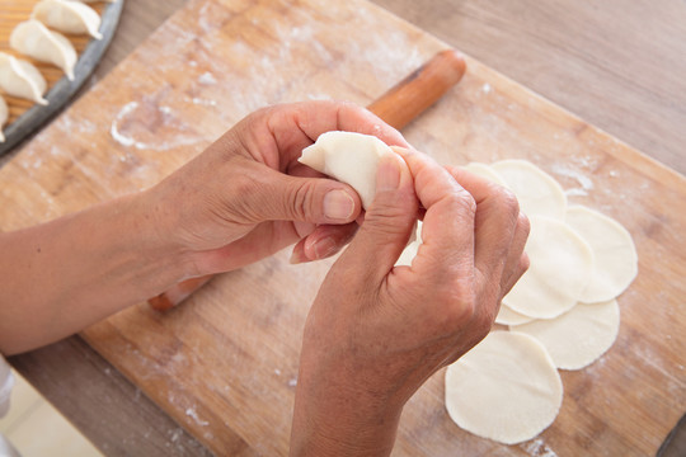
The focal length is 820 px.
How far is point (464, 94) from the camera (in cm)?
65.7
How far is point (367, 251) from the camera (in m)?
0.42
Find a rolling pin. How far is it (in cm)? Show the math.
Location: (386, 111)
Opposite edges: (155, 309), (460, 55)
Span in the image = sqrt((460 - 155)^2 + (309 - 55)^2) = 397 px
Physical span: about 30.5 cm
Distance from the camera = focal length * physical span / span in the image = 820 * 30.5 / 397 = 63.0 cm
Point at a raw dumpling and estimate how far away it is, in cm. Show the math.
Location: (348, 160)
Opposite edges: (305, 147), (375, 172)
Span in the image = sqrt((375 - 305)^2 + (172 - 147)^2) = 74 px
Physical span: about 4.2 cm
Distance from the camera = focal length * physical span / span in the image = 820 * 4.2 / 74 = 46.5 cm
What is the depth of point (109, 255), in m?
0.54
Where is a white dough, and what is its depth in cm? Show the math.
Location: (504, 389)
Opposite edges: (446, 397), (560, 380)
Span in the image = sqrt((560 - 446)^2 + (397 - 380)^2) = 115 px
Physical span: about 7.8 cm
Distance from the camera = focal length * physical span / span in the image = 820 * 7.8 / 115 = 55.6 cm
